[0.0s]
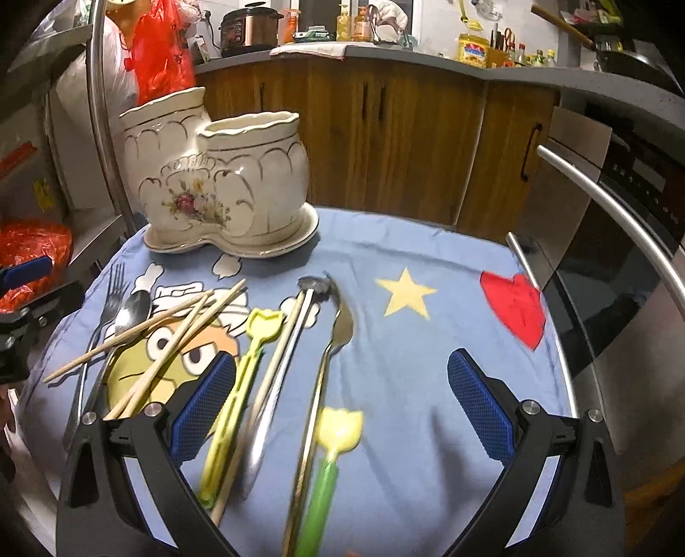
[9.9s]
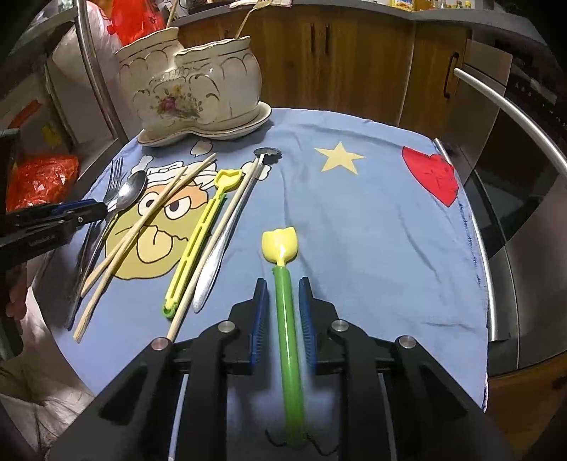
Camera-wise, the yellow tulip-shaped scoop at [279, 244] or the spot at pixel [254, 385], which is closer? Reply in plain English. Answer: Looks like the spot at pixel [254, 385].
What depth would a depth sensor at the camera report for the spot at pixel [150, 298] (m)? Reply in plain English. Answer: 0.128 metres from the camera.
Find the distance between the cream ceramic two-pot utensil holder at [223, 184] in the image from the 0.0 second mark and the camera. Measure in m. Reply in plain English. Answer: Roughly 0.163 metres.
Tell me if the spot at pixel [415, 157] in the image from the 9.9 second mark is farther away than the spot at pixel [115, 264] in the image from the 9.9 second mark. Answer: yes
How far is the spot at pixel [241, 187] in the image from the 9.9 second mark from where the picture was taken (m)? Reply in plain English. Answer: That's 0.180 metres.
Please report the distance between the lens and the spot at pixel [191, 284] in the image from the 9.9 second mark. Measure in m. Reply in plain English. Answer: Approximately 0.130 metres.
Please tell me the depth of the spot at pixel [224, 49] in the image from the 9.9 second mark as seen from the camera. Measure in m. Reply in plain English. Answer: Close to 0.143 metres.
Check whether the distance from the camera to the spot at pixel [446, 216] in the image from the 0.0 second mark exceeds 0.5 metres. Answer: yes
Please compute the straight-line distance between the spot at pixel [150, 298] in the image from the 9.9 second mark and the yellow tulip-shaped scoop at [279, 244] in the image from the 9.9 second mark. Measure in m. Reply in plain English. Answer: I get 0.099 metres.
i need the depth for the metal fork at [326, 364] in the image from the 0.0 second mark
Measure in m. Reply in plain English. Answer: About 0.157 metres from the camera.
